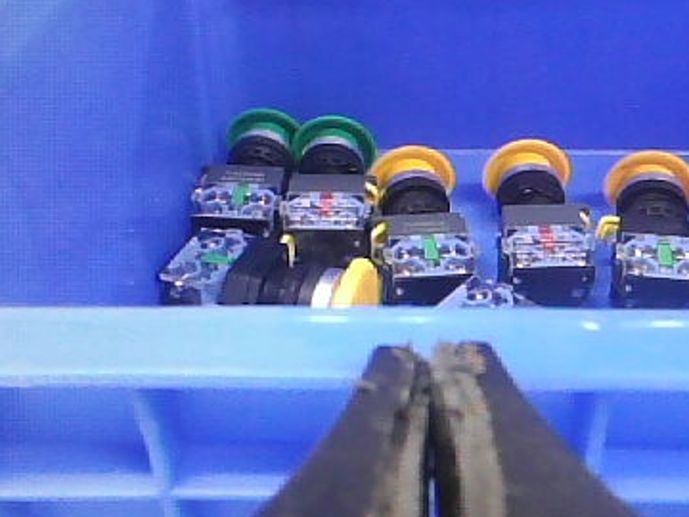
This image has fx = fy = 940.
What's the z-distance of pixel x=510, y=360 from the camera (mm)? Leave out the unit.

141

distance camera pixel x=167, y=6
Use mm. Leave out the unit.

372

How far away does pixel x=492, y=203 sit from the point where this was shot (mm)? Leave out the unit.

426

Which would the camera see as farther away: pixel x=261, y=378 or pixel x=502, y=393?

pixel x=261, y=378

